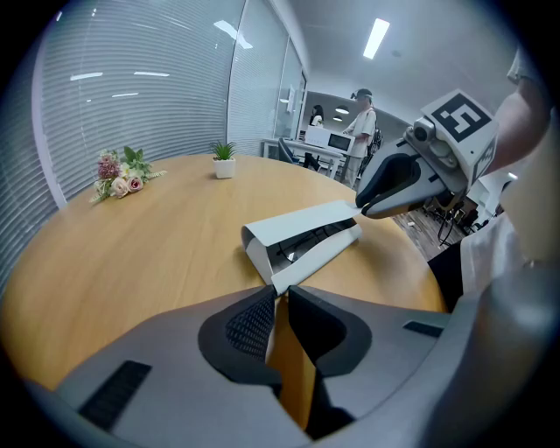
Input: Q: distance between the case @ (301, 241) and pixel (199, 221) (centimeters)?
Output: Around 14.3 centimeters, point to point.
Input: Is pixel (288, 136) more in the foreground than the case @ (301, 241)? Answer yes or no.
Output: no
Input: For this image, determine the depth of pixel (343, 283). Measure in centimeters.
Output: 13.0 centimeters from the camera.
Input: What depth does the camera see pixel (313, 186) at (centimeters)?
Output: It's 35.7 centimeters away.
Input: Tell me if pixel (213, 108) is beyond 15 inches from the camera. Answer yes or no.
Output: yes
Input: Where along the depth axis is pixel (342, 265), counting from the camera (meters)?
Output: It's 0.151 meters away.
